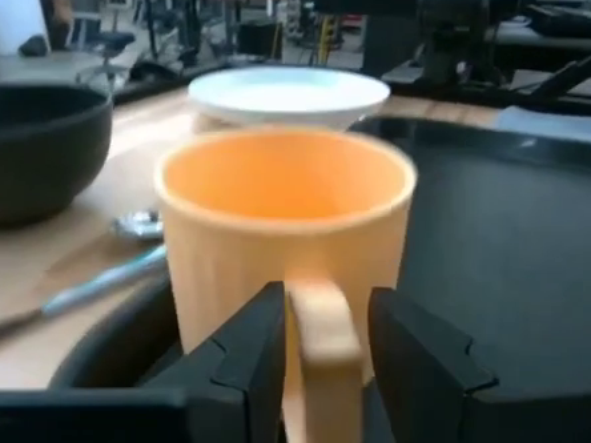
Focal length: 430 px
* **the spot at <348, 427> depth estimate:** 9.8 cm.
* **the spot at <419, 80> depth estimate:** 64.2 cm.
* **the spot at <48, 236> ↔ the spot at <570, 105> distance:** 62.6 cm.
